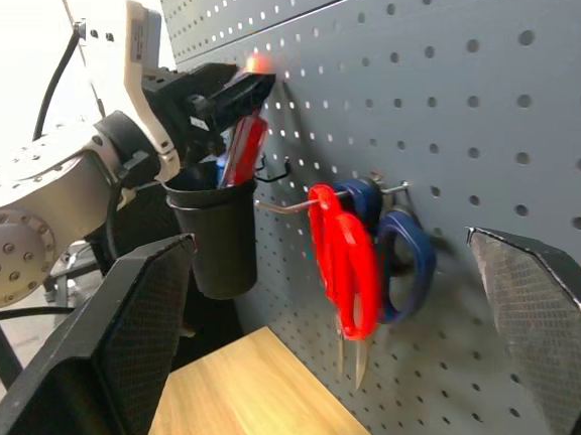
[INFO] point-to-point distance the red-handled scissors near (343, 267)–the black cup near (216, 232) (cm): 14.4
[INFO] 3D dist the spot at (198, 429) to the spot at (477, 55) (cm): 44.7
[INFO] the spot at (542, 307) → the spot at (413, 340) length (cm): 21.8
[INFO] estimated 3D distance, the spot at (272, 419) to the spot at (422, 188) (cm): 32.8
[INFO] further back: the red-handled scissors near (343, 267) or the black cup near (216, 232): black cup
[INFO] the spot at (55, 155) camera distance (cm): 24.4
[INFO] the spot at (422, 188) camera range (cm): 22.3
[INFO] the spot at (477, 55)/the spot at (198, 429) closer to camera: spot at (477, 55)
